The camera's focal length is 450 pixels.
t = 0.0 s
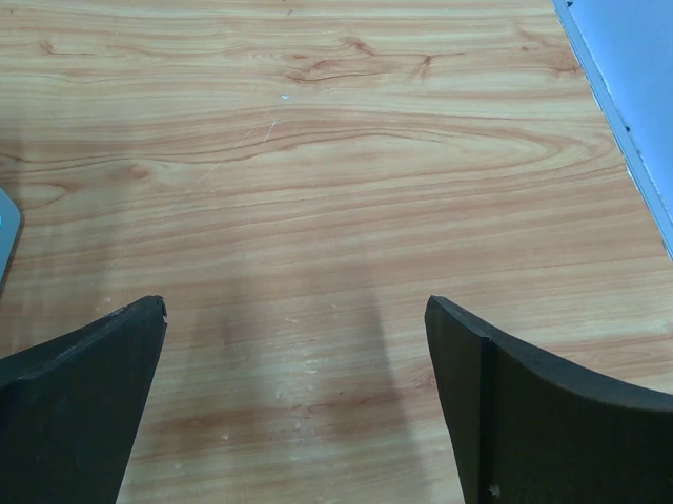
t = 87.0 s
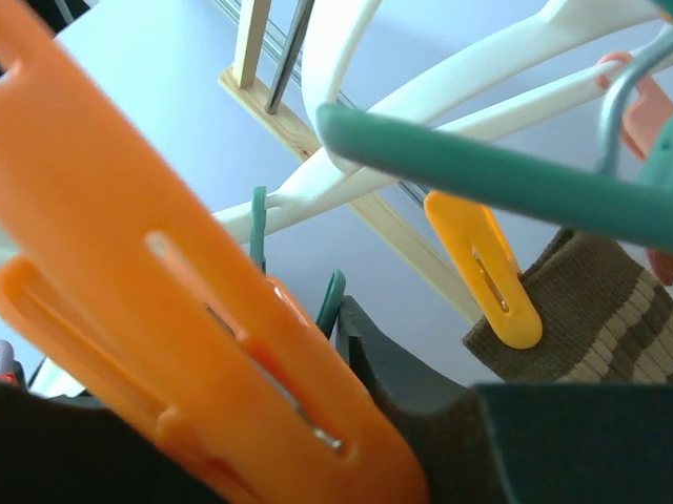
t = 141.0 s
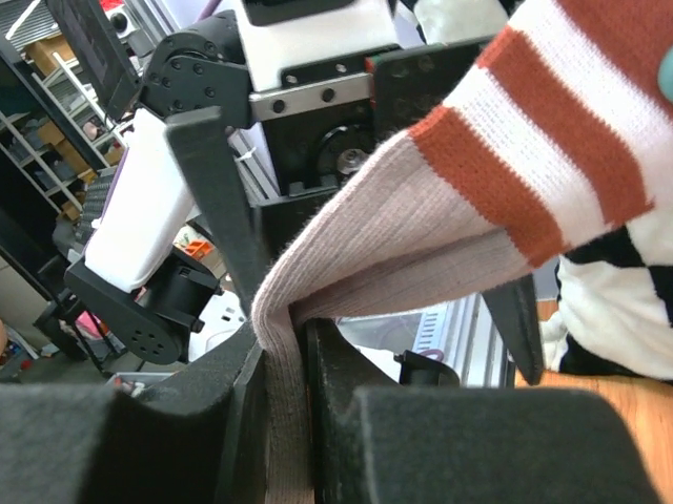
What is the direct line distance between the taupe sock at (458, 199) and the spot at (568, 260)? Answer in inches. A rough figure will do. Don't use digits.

seventeen inches

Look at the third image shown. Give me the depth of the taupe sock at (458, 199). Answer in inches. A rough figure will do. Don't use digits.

four inches

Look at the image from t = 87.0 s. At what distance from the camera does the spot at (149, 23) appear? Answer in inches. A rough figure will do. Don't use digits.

twenty-eight inches

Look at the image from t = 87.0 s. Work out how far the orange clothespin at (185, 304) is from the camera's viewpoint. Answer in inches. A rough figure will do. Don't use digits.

two inches

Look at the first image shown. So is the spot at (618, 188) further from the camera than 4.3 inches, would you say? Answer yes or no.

yes

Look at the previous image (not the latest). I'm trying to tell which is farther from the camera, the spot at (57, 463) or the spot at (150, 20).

the spot at (150, 20)

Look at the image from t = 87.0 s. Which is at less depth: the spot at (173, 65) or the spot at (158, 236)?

the spot at (158, 236)

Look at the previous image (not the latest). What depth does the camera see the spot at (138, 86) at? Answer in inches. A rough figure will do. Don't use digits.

twenty-seven inches

